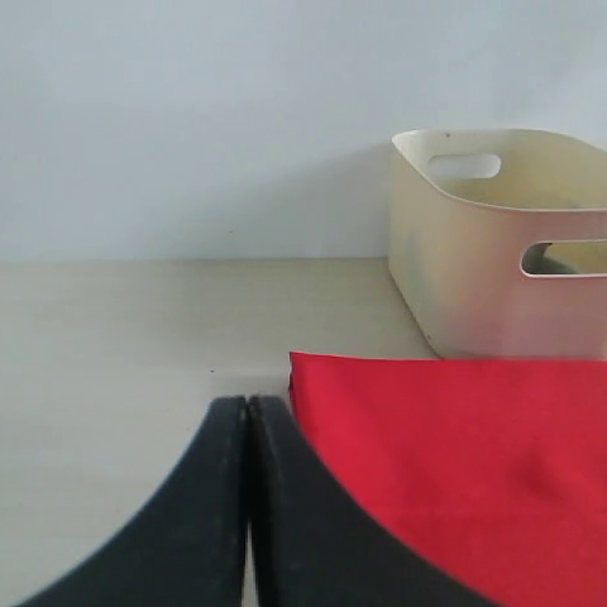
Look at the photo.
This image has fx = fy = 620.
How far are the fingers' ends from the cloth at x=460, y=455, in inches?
12.7
